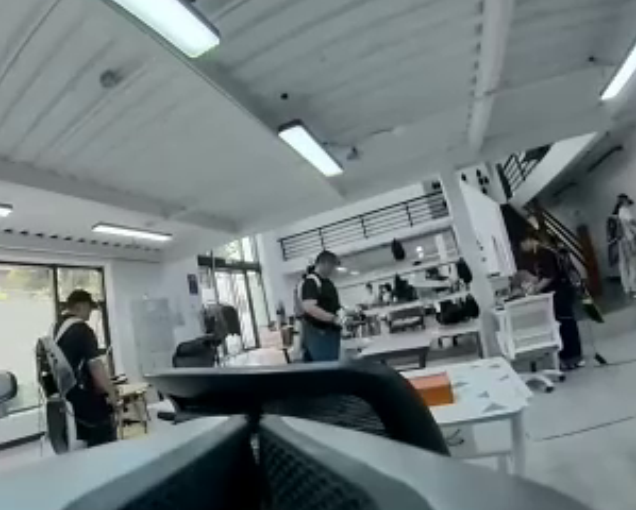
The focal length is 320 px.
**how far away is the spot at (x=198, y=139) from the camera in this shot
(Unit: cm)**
I'd say 277.8 centimeters.

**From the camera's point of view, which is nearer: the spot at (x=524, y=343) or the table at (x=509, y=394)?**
The table at (x=509, y=394) is closest.

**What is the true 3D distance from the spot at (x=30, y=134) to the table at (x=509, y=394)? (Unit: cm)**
Roughly 336.8 centimeters in a straight line.

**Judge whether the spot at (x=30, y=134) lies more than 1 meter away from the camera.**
yes

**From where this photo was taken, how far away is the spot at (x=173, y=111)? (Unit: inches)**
Roughly 89.9 inches from the viewpoint.

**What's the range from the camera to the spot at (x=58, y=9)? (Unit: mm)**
The depth is 1088 millimeters.

